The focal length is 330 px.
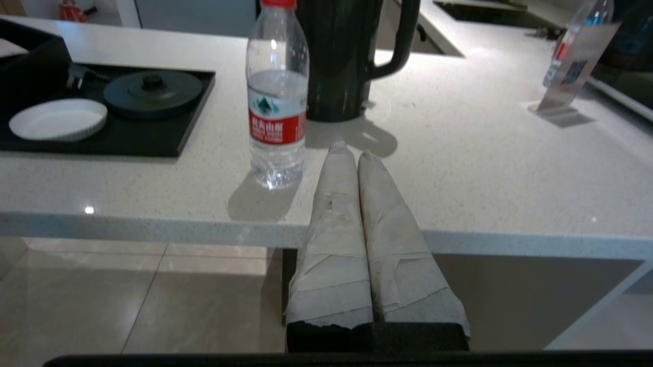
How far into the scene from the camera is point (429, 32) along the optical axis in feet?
3.240

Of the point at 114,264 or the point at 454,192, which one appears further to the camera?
the point at 114,264

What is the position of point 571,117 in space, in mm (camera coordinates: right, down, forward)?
(451, -125, 600)

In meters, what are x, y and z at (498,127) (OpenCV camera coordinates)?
(0.284, -0.095, 0.544)

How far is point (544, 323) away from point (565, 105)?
0.407 metres

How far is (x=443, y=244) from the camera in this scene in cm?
36.3

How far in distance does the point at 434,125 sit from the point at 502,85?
27.1 cm

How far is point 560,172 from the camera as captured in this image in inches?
18.29

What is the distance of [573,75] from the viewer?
22.34 inches

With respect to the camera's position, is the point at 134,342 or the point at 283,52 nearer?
the point at 283,52

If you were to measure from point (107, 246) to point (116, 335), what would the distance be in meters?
0.374

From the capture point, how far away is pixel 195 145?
419 millimetres

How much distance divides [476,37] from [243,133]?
78.8cm

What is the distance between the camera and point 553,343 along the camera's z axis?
0.568 meters

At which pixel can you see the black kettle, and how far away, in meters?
[340,56], 0.438 meters

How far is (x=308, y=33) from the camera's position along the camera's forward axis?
0.431 meters

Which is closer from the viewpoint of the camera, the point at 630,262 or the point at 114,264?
the point at 630,262

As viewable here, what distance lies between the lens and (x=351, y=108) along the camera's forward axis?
0.495 m

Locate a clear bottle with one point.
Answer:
(276, 97)
